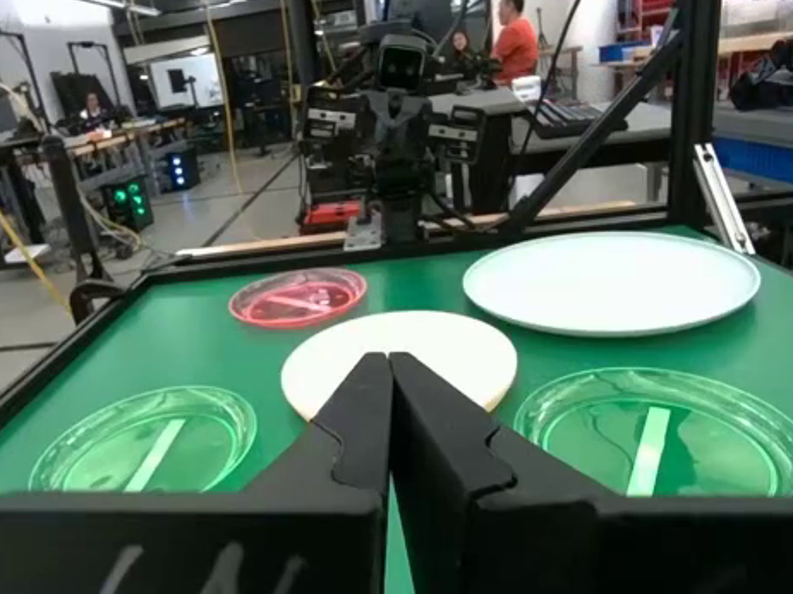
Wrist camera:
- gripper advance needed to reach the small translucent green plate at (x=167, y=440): 26.8cm
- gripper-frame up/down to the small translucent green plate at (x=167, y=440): down 19.9cm
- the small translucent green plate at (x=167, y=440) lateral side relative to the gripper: left
